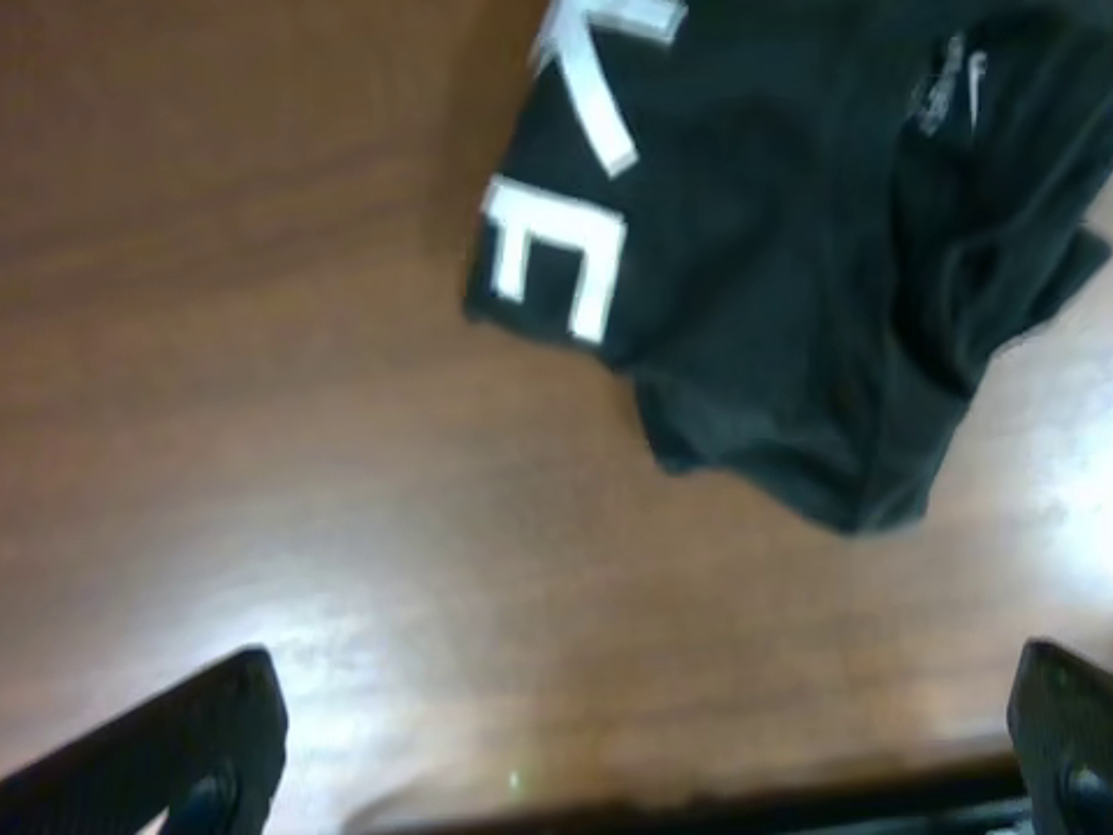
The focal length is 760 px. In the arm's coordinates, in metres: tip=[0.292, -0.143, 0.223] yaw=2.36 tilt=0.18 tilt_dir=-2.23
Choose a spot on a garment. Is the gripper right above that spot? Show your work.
Garment: pixel (782, 228)
Where the gripper would land: (662, 372)
Error right in the image ~ 0.040 m
Error up in the image ~ 0.051 m
Image right, in the arm's axes = (cos(yaw), sin(yaw)) = (cos(2.36), sin(2.36)) = (-0.710, 0.704)
Image up, in the arm's axes = (-sin(yaw), cos(yaw)) = (-0.704, -0.710)
Move = error right * image right + error up * image up = 0.040 * (-0.710, 0.704) + 0.051 * (-0.704, -0.710) = (-0.064, -0.008) m
New position = tip + move = (0.292, -0.143) + (-0.064, -0.008) = (0.228, -0.151) m
Distance to move = sqrt((-0.064)**2 + (-0.008)**2) = 0.064 m
Lined up (within 0.02 m)? 0.064 >= 0.02, so no
